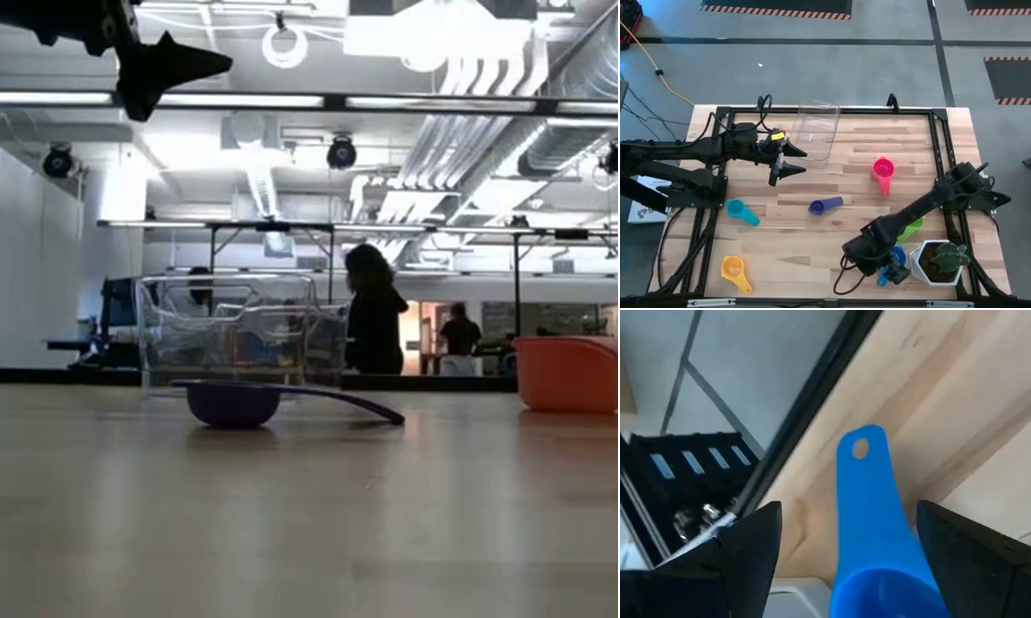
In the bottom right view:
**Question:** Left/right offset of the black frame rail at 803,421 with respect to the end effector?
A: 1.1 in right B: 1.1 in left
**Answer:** B

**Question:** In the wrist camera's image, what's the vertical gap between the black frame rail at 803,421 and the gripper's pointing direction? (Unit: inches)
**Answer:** 0.6 in up.

